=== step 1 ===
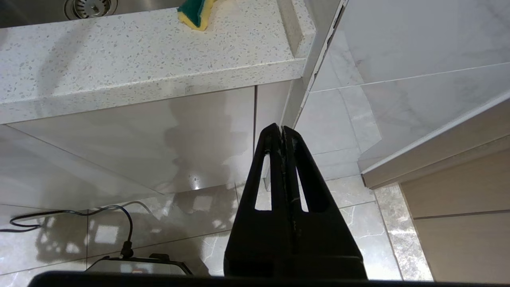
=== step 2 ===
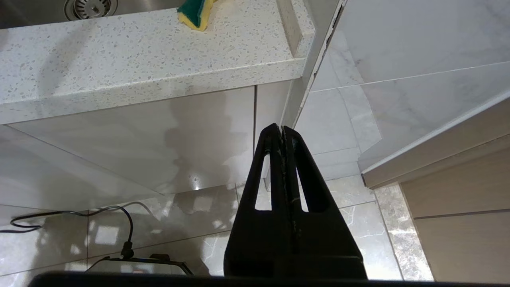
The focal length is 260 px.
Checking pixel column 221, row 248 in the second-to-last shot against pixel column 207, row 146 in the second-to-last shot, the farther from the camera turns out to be pixel column 221, row 248 in the second-to-last shot.
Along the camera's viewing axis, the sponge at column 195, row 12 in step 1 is 267 mm out.
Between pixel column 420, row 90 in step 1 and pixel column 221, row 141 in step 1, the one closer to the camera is pixel column 420, row 90 in step 1.
